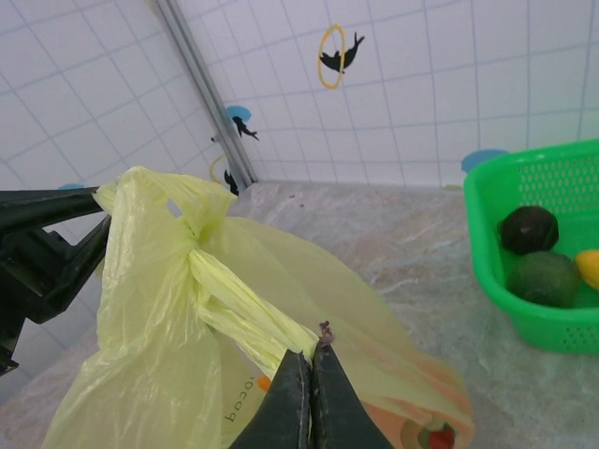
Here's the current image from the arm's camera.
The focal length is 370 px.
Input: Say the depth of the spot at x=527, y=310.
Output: 29 centimetres
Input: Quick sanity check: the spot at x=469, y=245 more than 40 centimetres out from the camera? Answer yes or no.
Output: yes
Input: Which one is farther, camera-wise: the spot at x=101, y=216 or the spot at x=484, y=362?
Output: the spot at x=101, y=216
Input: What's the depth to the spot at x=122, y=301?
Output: 13 centimetres
